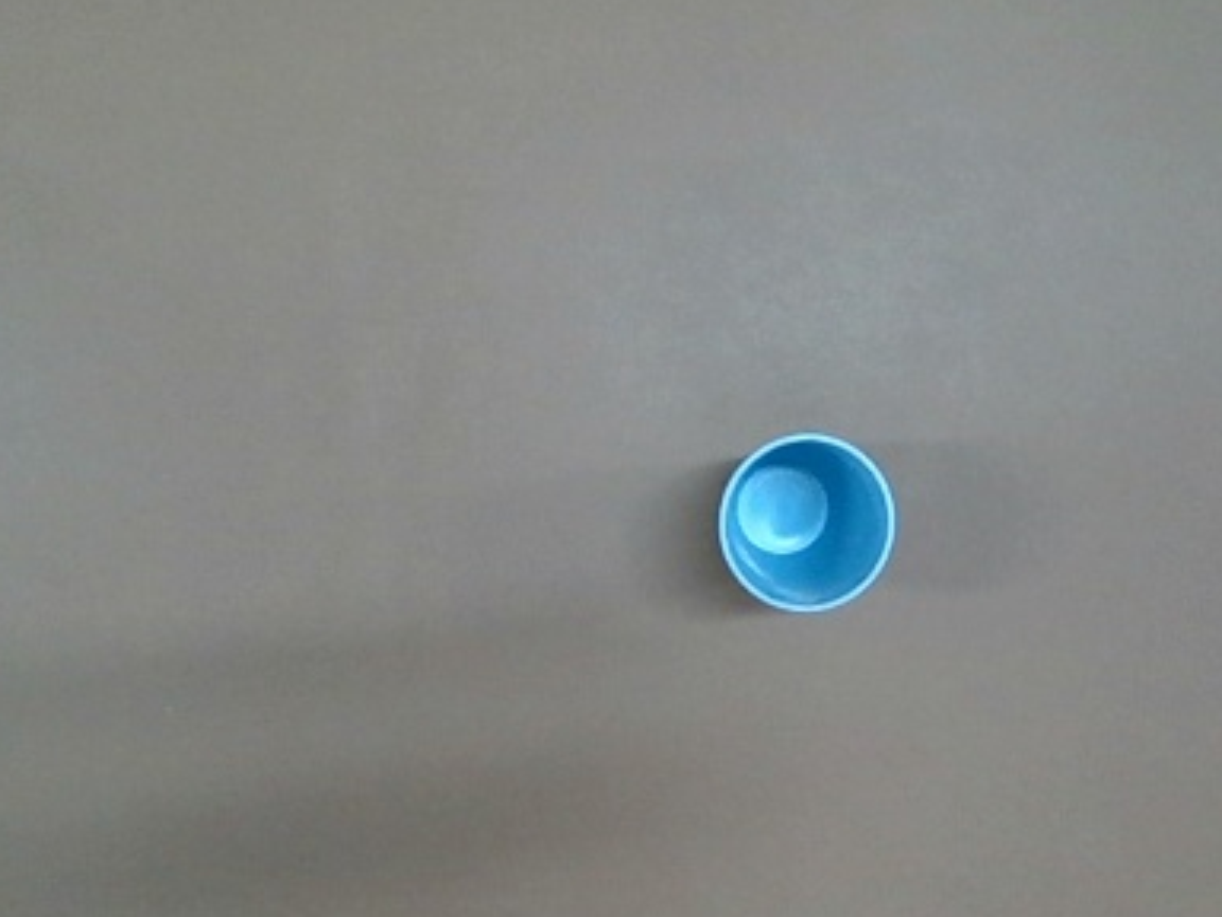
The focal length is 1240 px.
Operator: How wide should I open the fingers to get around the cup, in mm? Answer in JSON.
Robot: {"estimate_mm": 91}
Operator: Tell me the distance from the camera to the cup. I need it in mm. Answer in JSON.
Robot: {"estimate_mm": 649}
